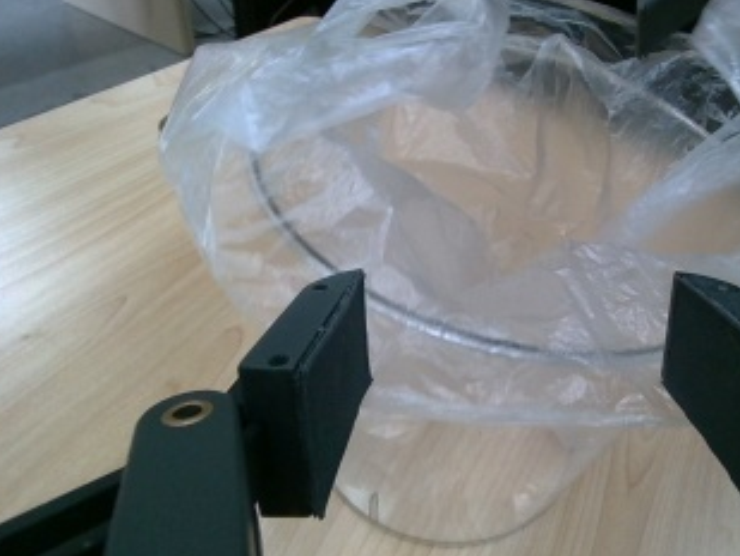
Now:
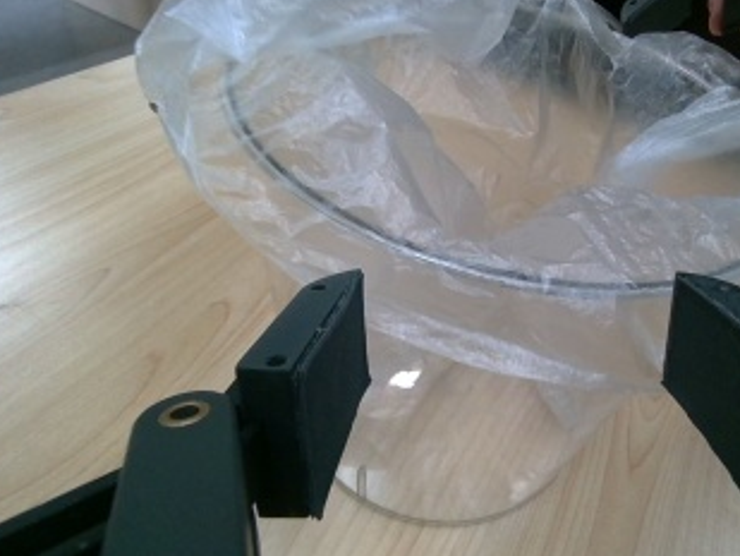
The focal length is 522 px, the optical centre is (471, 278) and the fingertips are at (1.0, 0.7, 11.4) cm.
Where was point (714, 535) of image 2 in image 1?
[710, 551]
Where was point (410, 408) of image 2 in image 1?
[417, 433]
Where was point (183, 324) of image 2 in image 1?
[199, 351]
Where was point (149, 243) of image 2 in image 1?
[163, 270]
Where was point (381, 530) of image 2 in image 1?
[393, 551]
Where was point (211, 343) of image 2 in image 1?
[227, 370]
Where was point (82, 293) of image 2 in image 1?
[101, 322]
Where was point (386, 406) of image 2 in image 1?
[394, 429]
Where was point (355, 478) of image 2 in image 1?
[368, 502]
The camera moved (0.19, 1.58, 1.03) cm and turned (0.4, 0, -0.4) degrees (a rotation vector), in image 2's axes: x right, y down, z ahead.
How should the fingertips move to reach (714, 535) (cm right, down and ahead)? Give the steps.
Match in image 1: (710, 551)
Lens distortion: small
Without the rotation = (710, 551) rotated by (-0.4, 0, 0.4) degrees = (709, 557)
Disparity in y = 557 - 535 = 22 px
Pixels from centre = 557 - 278 = 279 px
Depth = (focal length * move down - pixels from centre * move ahead) / disparity = (522 * 1.58 - 279 * 1.03) / 22 = (824.76 - 287.37) / 22 = 537.39 / 22 = 24.4 cm
Right of the camera ≈ 11.5 cm
Down from the camera ≈ 12.2 cm
From the fingertips = (right, down, depth) - fingertips = (11.5, 12.2, 24.4) - (1.0, 0.7, 11.4) = (10.5, 11.5, 13.0) cm
Between the fingers? no
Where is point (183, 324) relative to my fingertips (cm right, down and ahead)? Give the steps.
Match in image 1: (199, 351)
Lens distortion: small
Without the rotation = (199, 351) rotated by (-0.4, 0, 0.4) degrees = (198, 353)
Disparity in y = 353 - 324 = 29 px
Pixels from centre = 353 - 278 = 75 px
Depth = (focal length * move down - pixels from centre * move ahead) / disparity = (522 * 1.58 - 75 * 1.03) / 29 = (824.76 - 77.25) / 29 = 747.51 / 29 = 25.8 cm
Right of the camera ≈ -14.4 cm
Down from the camera ≈ 2.3 cm
From the fingertips = (right, down, depth) - fingertips = (-14.4, 2.3, 25.8) - (1.0, 0.7, 11.4) = (-15.4, 1.6, 14.4) cm
Between the fingers? no
